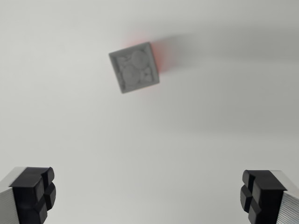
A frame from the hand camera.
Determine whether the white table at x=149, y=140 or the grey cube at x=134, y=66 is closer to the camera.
The grey cube
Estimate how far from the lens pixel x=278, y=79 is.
41.4 cm
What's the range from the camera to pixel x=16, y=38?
40.2 cm
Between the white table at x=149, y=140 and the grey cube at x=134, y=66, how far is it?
18.1 cm
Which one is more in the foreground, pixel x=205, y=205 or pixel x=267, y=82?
Pixel x=267, y=82
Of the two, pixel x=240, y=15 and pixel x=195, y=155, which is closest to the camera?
Pixel x=240, y=15
